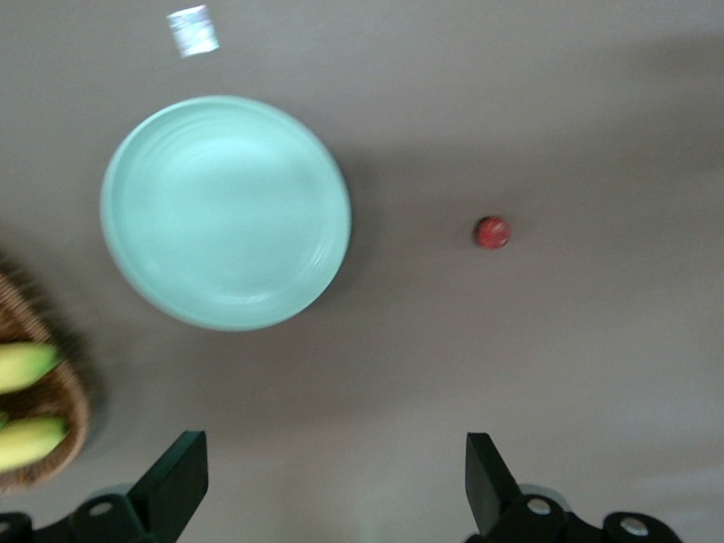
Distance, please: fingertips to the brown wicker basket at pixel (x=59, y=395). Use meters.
roughly 0.377 m
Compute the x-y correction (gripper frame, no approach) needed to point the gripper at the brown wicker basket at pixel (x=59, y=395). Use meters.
left 0.280 m, down 0.072 m
